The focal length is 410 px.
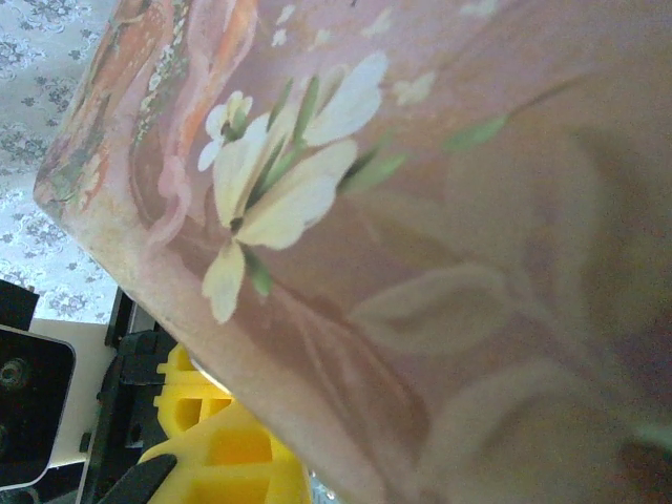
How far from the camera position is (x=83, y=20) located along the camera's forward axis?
20.99 inches

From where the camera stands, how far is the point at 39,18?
1.663 ft

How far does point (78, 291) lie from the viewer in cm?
60.5

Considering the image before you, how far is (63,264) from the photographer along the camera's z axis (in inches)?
23.06

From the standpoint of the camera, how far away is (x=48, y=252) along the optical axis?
572mm

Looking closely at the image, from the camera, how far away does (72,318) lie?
607mm

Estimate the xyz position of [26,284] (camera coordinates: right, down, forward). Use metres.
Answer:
(-0.431, 0.045, 0.562)

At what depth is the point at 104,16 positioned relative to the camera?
54.6 cm

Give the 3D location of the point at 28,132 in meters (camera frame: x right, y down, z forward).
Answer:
(-0.403, -0.155, 0.529)

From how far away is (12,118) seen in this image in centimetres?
51.5

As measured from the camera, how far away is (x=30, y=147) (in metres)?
0.53
